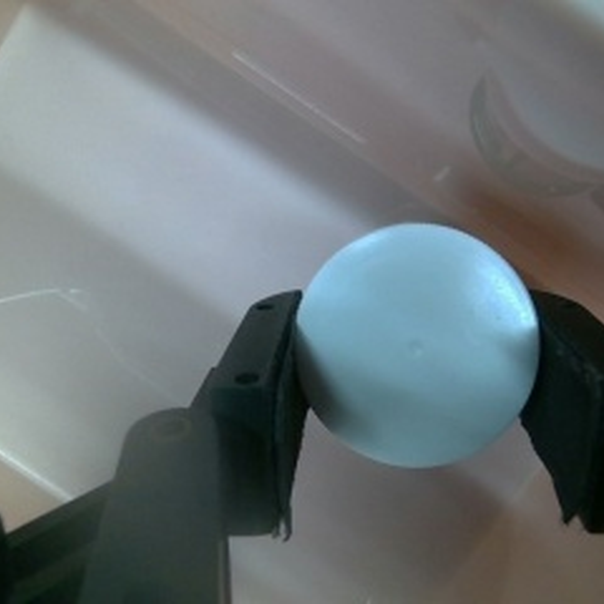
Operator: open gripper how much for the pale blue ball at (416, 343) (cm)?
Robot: 3.8 centimetres
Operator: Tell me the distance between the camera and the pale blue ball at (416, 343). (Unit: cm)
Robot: 8.3 centimetres
